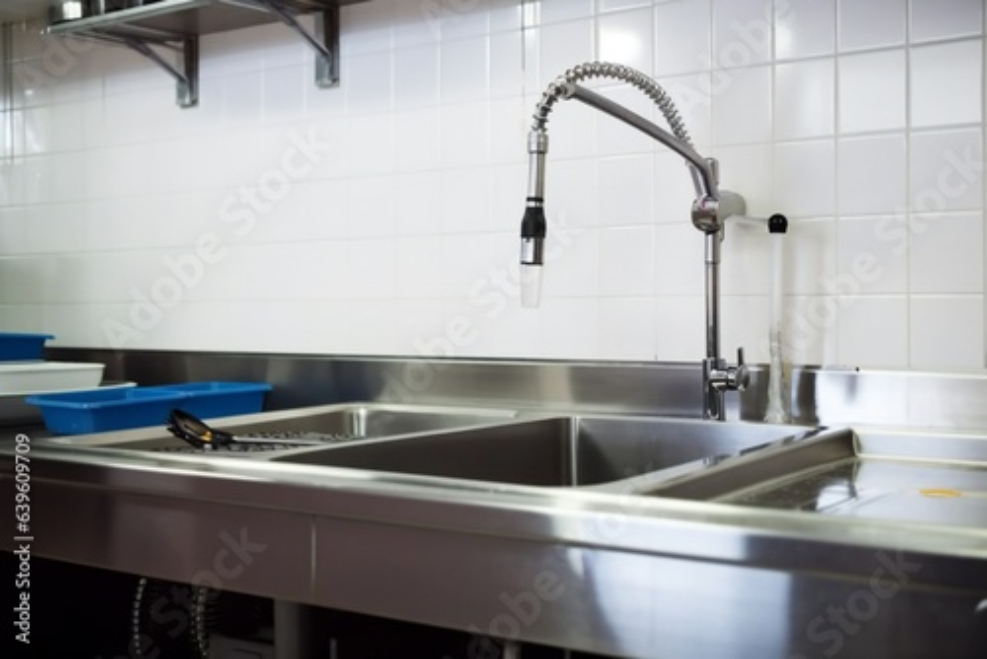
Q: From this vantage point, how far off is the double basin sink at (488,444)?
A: Looks like 2.35 m.
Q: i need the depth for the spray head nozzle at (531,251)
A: 2.12 m or so.
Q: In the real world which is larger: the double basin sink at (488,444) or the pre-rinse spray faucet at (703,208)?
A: The double basin sink is bigger in reality.
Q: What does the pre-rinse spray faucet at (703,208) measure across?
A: Just about 0.32 m.
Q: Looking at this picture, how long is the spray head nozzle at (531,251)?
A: About 0.14 m.
